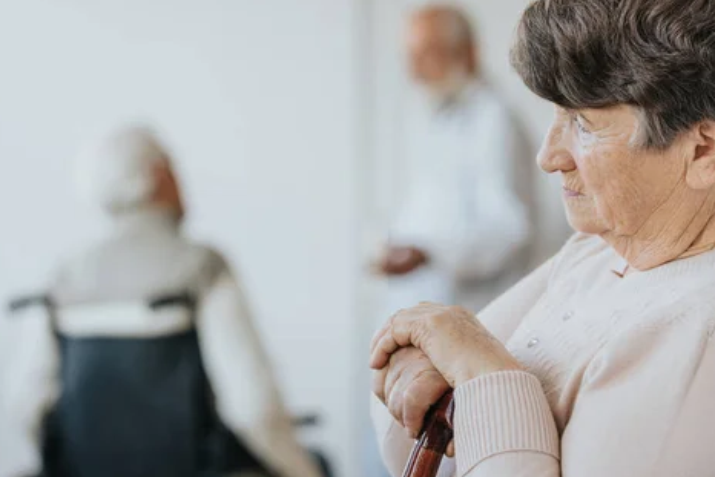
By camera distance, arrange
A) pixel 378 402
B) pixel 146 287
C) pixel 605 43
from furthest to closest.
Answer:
pixel 146 287
pixel 378 402
pixel 605 43

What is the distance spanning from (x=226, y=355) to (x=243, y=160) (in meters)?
0.47

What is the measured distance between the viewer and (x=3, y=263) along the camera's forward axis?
262 cm

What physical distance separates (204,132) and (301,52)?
0.98 ft

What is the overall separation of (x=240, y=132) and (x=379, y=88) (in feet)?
1.14

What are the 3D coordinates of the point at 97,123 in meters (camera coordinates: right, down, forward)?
(-0.58, -0.26, 2.66)

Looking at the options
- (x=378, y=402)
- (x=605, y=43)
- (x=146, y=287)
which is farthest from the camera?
(x=146, y=287)

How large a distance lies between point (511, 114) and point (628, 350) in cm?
173

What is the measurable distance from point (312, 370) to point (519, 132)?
2.44 feet

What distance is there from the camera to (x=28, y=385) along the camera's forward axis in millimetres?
2582

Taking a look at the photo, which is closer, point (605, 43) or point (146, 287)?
point (605, 43)

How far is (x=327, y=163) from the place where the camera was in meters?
2.80

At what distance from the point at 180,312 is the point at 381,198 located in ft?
1.94

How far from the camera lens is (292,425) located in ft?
8.80

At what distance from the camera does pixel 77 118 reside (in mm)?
2652

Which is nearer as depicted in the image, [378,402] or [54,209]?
[378,402]

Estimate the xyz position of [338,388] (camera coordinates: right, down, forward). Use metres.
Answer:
(-0.04, 0.35, 2.79)

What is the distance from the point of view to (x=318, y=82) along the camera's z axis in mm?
2796

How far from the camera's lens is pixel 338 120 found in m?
2.81

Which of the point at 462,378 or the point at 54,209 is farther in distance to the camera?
the point at 54,209

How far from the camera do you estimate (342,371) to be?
2.80 metres

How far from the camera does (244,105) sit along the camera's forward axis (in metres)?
2.75

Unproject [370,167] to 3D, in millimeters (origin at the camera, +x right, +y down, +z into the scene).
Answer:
(31, -167, 2812)
